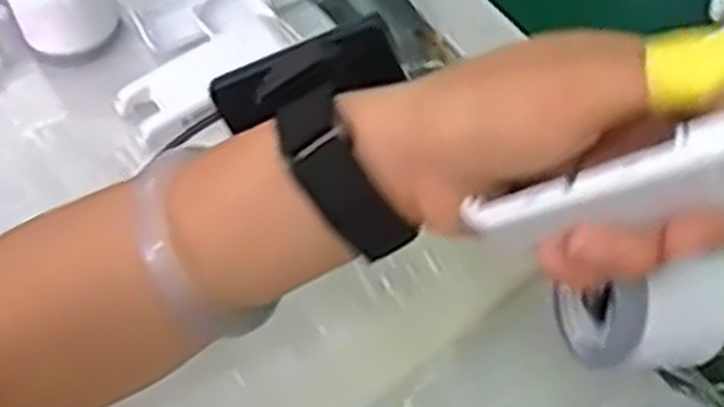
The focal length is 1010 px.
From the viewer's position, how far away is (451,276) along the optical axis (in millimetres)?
484

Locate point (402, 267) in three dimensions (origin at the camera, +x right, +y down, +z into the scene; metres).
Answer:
(0.019, 0.031, 0.481)

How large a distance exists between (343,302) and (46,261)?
0.153m

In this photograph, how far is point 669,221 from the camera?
323mm

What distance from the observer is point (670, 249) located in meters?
0.328

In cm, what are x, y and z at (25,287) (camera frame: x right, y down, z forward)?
(-12.2, 3.0, 36.9)

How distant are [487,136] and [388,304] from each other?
18.0cm

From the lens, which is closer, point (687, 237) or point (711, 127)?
point (711, 127)

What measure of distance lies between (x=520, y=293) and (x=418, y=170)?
0.563ft

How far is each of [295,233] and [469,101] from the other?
8.5 centimetres

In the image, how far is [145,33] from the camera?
603mm

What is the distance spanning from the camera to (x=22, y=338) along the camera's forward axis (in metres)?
0.373

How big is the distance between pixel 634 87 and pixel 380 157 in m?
0.084

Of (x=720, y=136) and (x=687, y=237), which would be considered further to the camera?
(x=687, y=237)

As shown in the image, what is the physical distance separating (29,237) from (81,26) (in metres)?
0.244

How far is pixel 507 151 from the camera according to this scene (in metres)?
0.315

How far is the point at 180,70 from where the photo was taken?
0.583 metres

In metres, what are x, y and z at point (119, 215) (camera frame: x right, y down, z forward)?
(-0.088, 0.004, 0.368)

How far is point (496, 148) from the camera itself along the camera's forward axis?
0.315 m

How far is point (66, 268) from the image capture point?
0.367 metres
